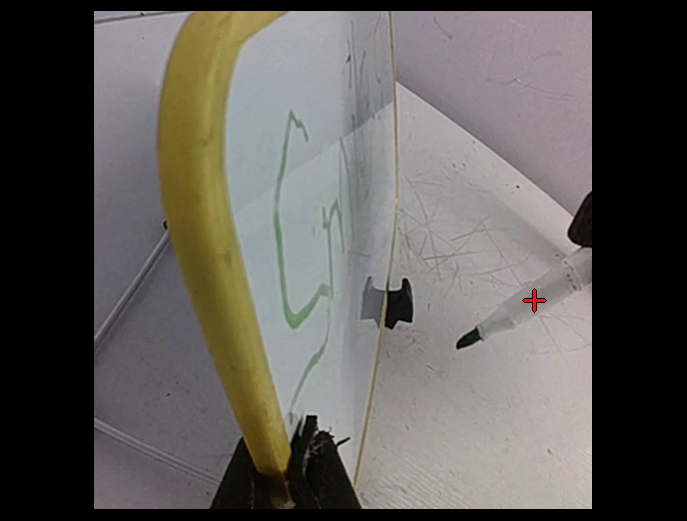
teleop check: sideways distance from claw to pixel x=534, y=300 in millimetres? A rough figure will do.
60 mm to the right.
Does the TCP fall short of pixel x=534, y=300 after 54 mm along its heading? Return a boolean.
False
